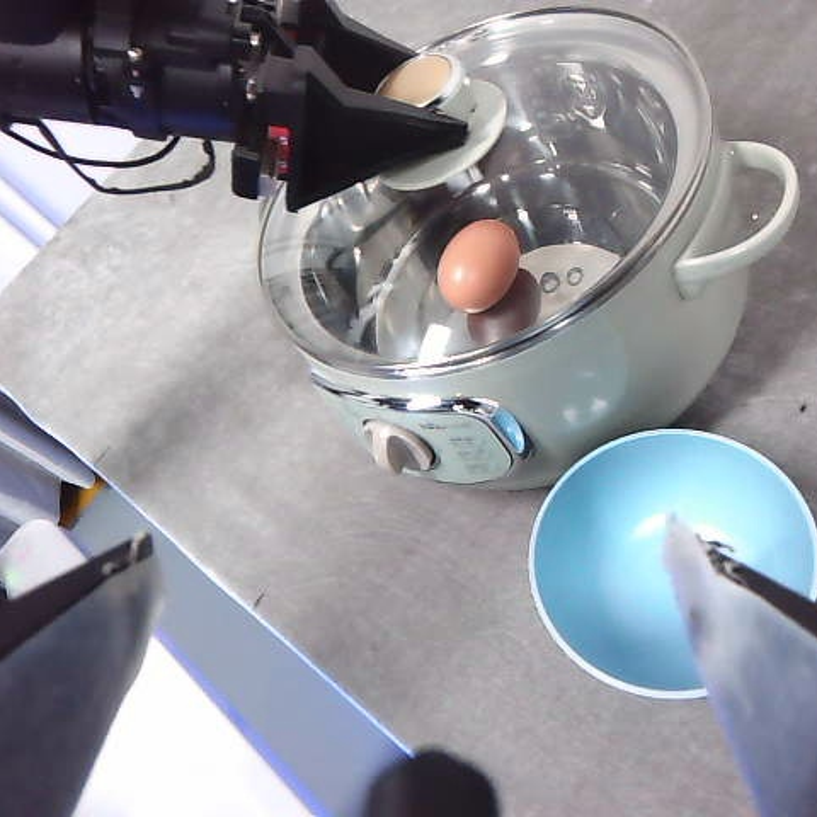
[request] If a laser pointer's dot moved from the brown egg at (475, 262) to the steamer at (630, 368) on a screen displaying this picture, would it travel left or right?
[reply] right
[request] If the brown egg at (475, 262) were pushed directly away from the steamer at (630, 368), would it move to the right or left in the image?
[reply] left
